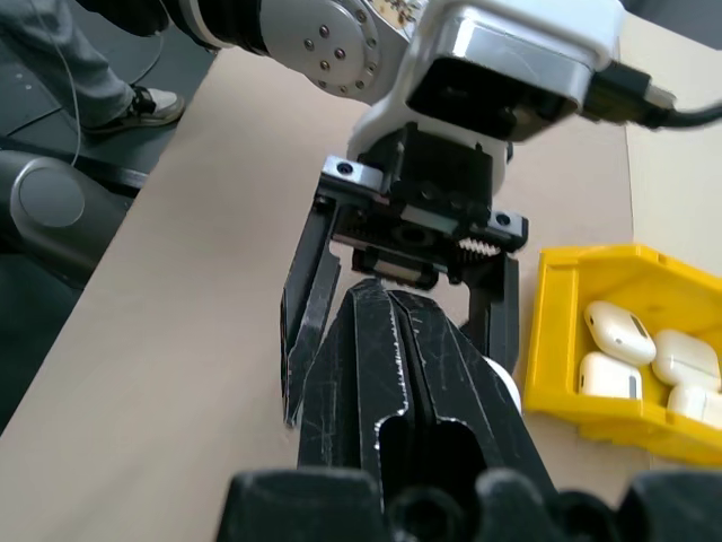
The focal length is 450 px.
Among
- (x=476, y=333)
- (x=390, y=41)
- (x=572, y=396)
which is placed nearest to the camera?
(x=476, y=333)

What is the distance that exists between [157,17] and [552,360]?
1.061ft

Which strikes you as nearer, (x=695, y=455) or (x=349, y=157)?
(x=349, y=157)

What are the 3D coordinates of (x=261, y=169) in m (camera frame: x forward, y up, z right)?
(0.321, 0.069, -0.068)

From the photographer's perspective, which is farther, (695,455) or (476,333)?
(695,455)

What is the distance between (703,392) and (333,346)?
0.359 meters

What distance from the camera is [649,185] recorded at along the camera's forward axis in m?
0.428

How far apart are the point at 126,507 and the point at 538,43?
0.264 meters

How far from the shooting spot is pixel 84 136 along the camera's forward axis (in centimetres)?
103.4

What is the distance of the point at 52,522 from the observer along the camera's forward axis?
8.33 inches

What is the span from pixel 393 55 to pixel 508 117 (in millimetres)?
110

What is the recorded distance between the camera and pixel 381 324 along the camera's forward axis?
7.1 centimetres

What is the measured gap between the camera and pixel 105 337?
0.822 ft

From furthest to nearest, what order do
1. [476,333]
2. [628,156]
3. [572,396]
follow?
1. [628,156]
2. [572,396]
3. [476,333]

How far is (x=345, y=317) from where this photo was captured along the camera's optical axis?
74mm

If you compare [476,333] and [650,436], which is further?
[650,436]

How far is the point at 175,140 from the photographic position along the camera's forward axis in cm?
31.3

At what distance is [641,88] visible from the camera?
0.394 feet

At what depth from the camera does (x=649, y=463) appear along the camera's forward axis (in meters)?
0.303

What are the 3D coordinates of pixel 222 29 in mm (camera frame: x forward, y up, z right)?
(239, 128, -72)

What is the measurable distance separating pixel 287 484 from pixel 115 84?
1.145m

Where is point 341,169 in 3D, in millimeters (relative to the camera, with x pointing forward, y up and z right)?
(145, 31, -4)

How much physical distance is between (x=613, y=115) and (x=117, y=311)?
261 millimetres
